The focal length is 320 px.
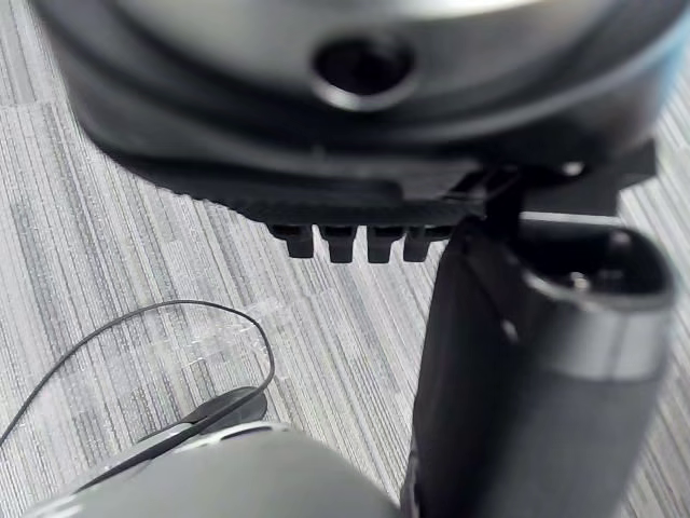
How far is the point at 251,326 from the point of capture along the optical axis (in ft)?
2.034

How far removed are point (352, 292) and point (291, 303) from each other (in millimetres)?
134

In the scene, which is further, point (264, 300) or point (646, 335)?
point (264, 300)

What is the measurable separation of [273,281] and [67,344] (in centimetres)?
34.1

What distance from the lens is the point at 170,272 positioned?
590 mm

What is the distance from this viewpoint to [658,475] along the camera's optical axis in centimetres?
83.0

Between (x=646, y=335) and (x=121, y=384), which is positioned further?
(x=121, y=384)

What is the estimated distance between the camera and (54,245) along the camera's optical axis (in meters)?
0.540

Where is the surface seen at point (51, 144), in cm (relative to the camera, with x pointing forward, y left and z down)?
(57.0, 55.2, -24.0)

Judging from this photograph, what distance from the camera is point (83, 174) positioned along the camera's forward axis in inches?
22.75

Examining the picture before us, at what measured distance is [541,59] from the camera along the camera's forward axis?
0.036 meters

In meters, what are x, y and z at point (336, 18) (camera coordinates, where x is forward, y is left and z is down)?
(0.038, 0.003, -0.031)

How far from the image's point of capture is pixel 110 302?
0.550m

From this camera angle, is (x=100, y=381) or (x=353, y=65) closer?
(x=353, y=65)

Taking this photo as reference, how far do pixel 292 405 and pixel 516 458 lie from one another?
2.077ft

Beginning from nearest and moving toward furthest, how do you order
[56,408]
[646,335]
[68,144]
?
1. [646,335]
2. [56,408]
3. [68,144]

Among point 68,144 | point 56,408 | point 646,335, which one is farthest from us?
point 68,144

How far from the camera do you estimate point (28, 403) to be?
18.87 inches

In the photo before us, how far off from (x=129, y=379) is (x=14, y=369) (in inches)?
6.33

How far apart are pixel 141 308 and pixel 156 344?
70mm

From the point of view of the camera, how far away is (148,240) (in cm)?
59.0

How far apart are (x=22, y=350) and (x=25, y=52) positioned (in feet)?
1.847

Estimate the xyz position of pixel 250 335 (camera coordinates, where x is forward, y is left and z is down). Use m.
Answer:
(0.616, 0.207, 0.110)
